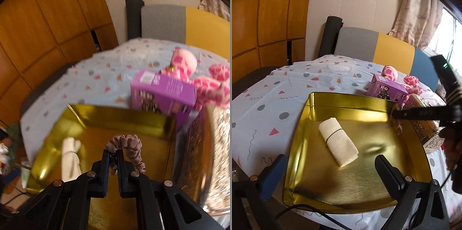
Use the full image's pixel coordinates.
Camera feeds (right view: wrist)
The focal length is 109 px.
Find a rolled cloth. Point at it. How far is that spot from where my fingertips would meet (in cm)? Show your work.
Where the fingertips would meet: pixel (330, 152), depth ≈ 13.1 cm
Rolled cloth: pixel (338, 142), depth ≈ 20.4 cm
Forward = object depth − fingertip depth = 20.4 − 13.1 = 7.3 cm
Right of the fingertips ≈ 1.4 cm
Down from the fingertips ≈ 0.1 cm
Distance = √(forward² + right² + down²) = √(7.3² + 1.4² + 0.1²) = 7.4 cm
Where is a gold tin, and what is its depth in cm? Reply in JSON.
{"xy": [303, 147], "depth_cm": 22.6}
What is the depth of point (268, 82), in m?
0.434
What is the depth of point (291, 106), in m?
0.319
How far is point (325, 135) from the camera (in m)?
0.223
